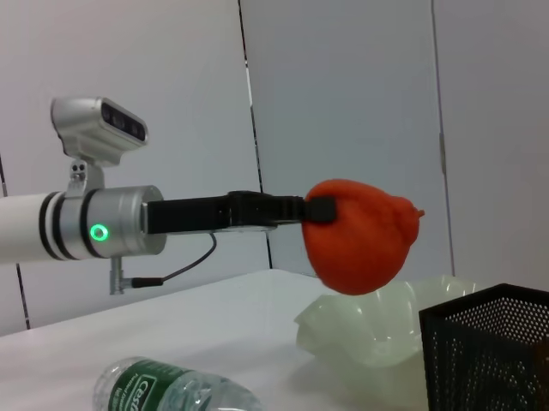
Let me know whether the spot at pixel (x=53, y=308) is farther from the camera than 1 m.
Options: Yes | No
No

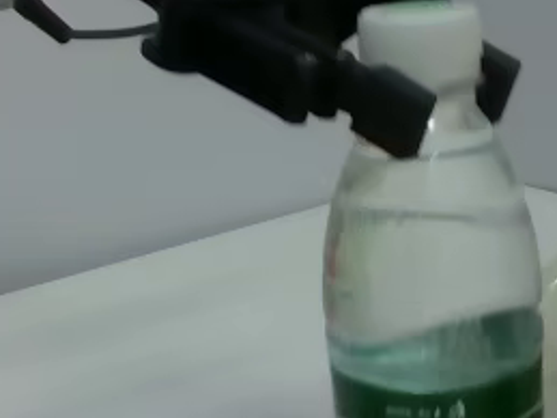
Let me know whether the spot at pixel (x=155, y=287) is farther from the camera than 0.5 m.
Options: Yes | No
Yes

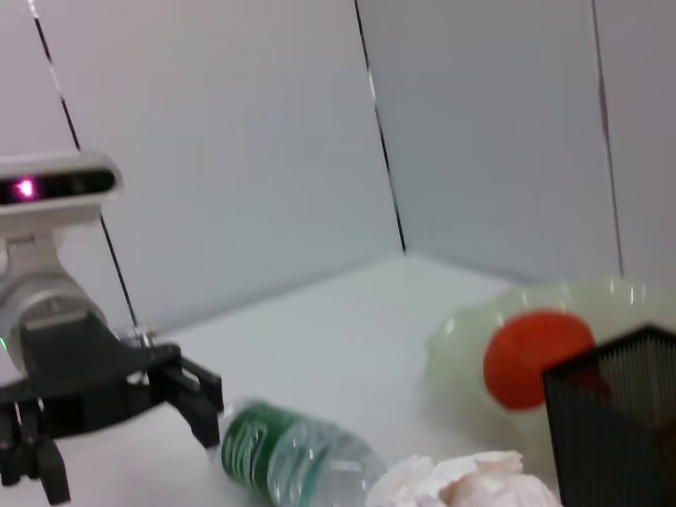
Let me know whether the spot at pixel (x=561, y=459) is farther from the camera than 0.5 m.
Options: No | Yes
No

